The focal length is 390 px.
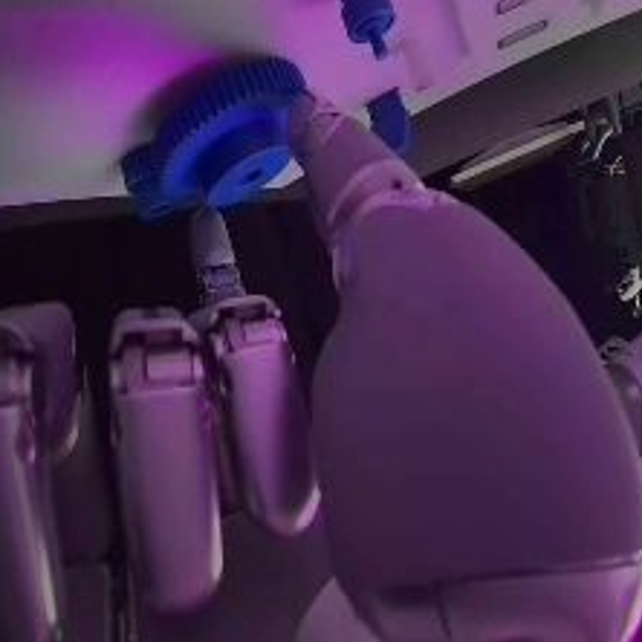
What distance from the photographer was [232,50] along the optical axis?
0.104 m

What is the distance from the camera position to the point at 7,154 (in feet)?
0.313

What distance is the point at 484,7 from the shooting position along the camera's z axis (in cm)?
11.1

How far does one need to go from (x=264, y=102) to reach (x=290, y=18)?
2.2 cm

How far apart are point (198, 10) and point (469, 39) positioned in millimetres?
110

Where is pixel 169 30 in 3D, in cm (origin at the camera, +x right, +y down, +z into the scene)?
(-3.9, -5.8, 8.3)

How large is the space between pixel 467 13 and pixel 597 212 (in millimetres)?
2322

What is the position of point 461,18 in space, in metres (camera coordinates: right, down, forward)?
(0.051, -0.086, 0.118)

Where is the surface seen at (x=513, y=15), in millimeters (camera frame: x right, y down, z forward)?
(76, -94, 123)

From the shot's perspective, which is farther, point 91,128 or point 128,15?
point 91,128

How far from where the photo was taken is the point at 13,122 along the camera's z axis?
84mm

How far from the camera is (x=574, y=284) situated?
80.69 inches

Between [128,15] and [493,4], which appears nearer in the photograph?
[128,15]

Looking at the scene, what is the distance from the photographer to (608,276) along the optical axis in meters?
1.895

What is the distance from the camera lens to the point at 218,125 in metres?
0.111

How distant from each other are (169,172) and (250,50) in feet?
0.133

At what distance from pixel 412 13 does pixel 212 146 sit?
0.259ft

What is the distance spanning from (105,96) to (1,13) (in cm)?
4.5

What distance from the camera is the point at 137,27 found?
77 millimetres

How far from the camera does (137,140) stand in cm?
13.0
